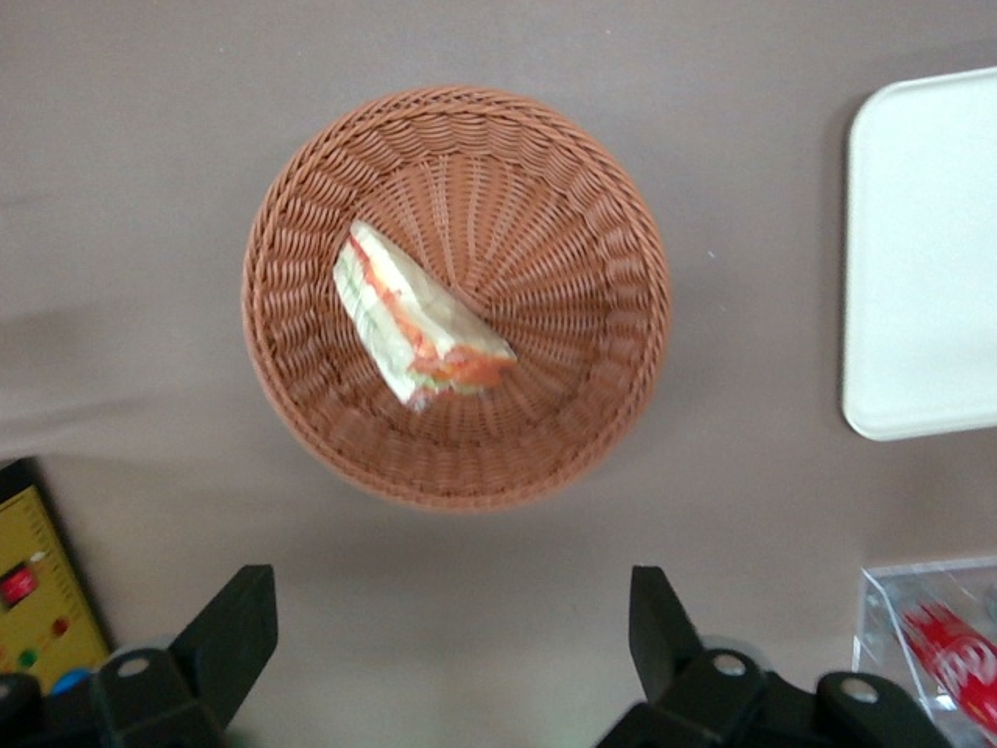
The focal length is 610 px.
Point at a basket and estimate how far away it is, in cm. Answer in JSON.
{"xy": [479, 179], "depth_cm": 42.6}
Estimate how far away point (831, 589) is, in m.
0.538
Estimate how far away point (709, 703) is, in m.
0.094
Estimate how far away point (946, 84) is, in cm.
41.4
